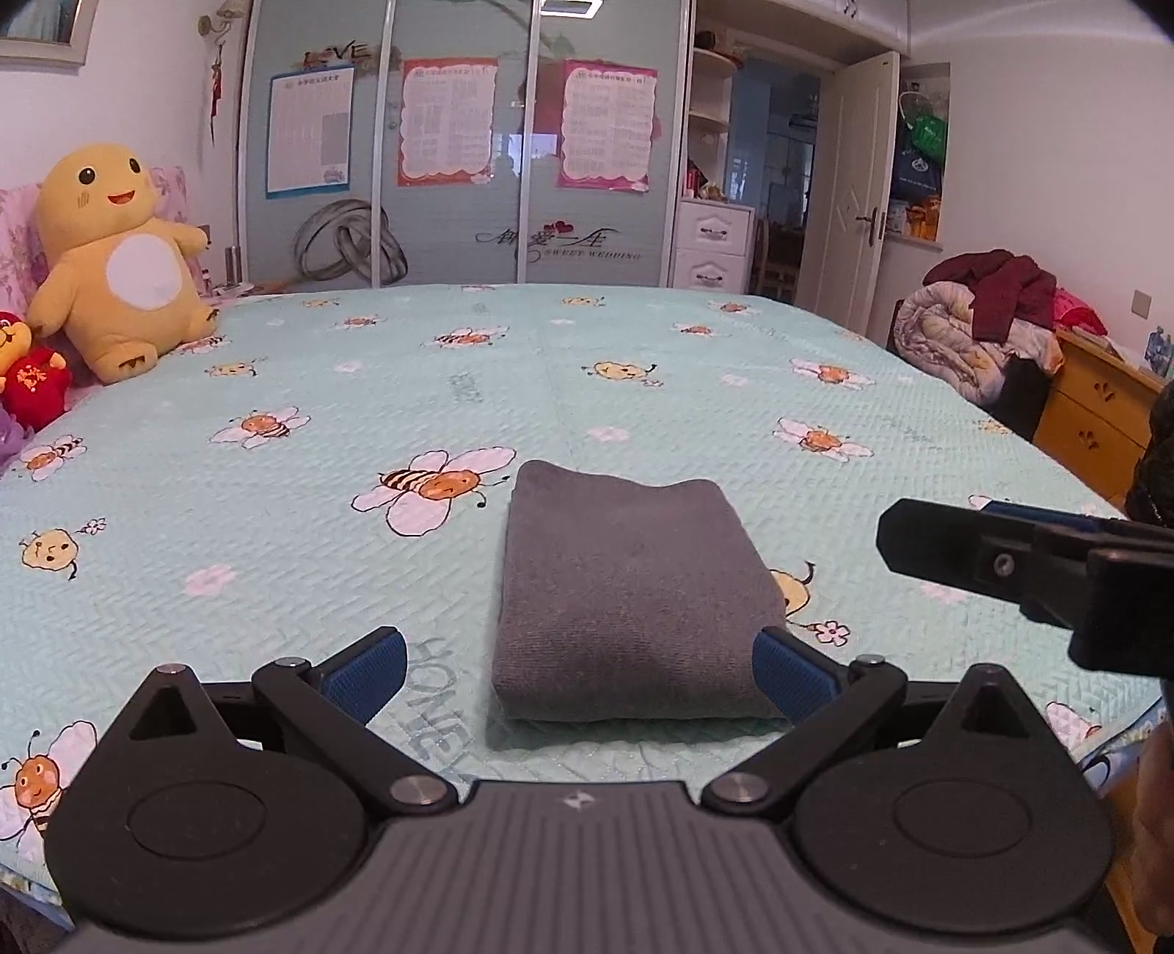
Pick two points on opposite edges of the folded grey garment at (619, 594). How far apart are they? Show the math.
Physical span ≈ 19.5 cm
Opposite edges: (502, 588), (782, 603)
Span in the image = sqrt((782 - 502)^2 + (603 - 588)^2) = 280 px
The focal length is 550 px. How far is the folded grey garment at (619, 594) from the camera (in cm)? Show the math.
Depth = focal length * physical span / span in the image = 550 * 19.5 / 280 = 38.3 cm
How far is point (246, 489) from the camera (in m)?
0.53
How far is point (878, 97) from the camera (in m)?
1.98
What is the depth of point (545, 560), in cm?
39.1
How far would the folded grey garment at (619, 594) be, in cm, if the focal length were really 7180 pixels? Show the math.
Depth = focal length * physical span / span in the image = 7180 * 19.5 / 280 = 500.0 cm
